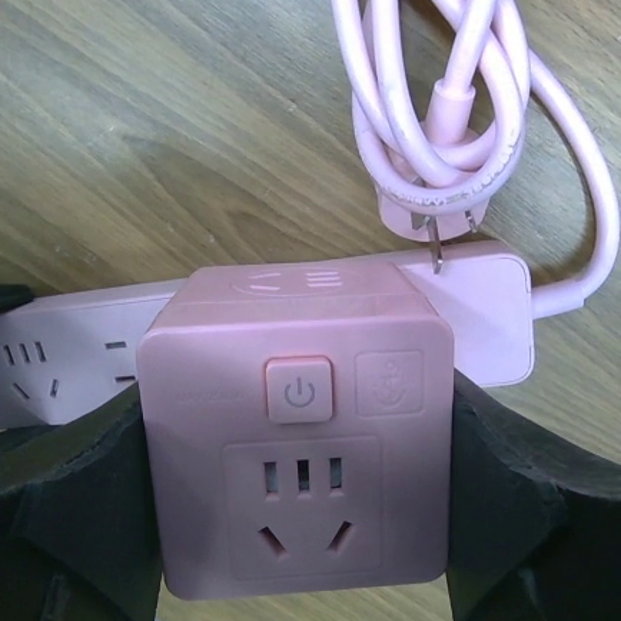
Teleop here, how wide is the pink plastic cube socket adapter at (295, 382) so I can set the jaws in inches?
2.3 inches.
